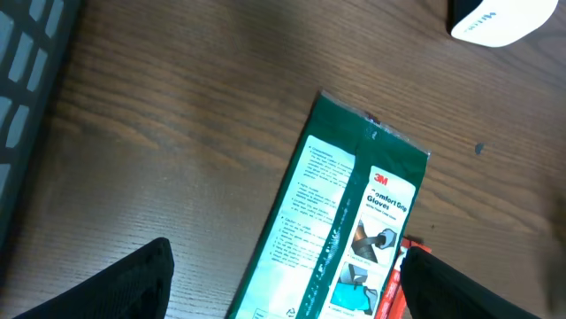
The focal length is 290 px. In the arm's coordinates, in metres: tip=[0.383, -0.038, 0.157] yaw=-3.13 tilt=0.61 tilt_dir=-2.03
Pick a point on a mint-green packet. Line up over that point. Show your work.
Mint-green packet: at (321, 266)
Going straight down, the gripper lands at: (227, 212)
Offset right in the image ≈ 0.081 m
Offset up in the image ≈ -0.048 m
Image right, in the arm's axes = (cos(yaw), sin(yaw)) = (cos(-3.13), sin(-3.13)) = (-1.000, -0.012)
Image up, in the arm's axes = (-sin(yaw), cos(yaw)) = (0.012, -1.000)
Move = offset right × image right + offset up × image up = 0.081 × (-1.000, -0.012) + (-0.048) × (0.012, -1.000) = (-0.082, 0.047) m
New position = tip + move = (0.383, -0.038) + (-0.082, 0.047) = (0.301, 0.009) m
Length of the move = √((-0.082)² + 0.047²) = 0.095 m
Already lined up (within 0.02 m)? 0.095 ≥ 0.02, so no
